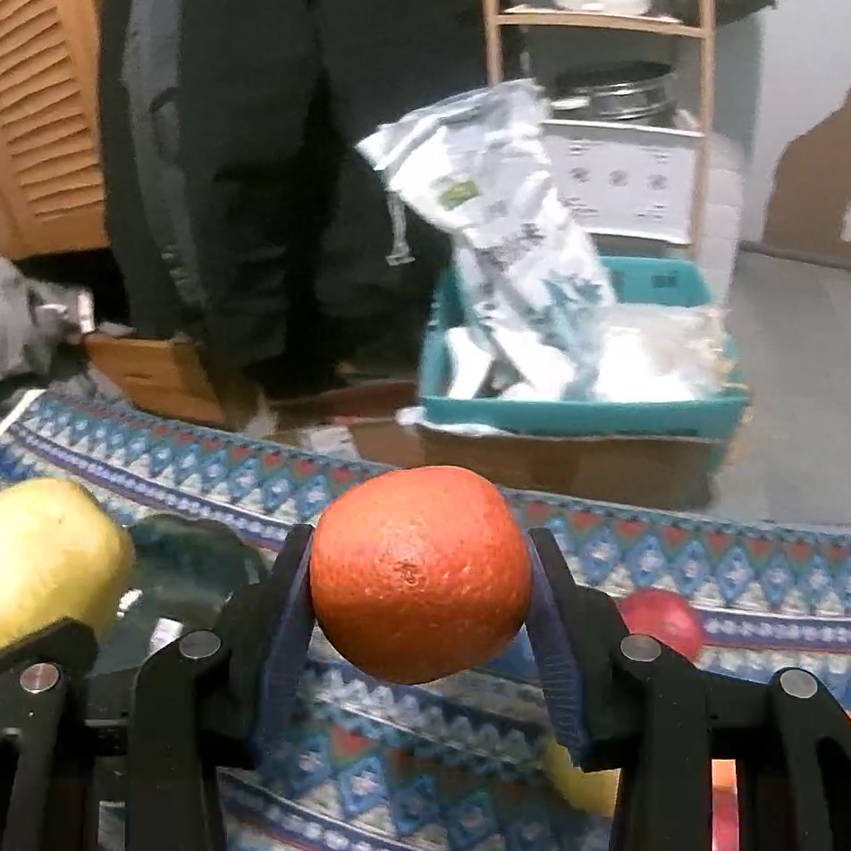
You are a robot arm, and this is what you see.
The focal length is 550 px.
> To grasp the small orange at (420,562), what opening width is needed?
42 mm.
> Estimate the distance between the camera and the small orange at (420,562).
94 mm.
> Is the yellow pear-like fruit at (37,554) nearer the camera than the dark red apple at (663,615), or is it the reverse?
The yellow pear-like fruit.
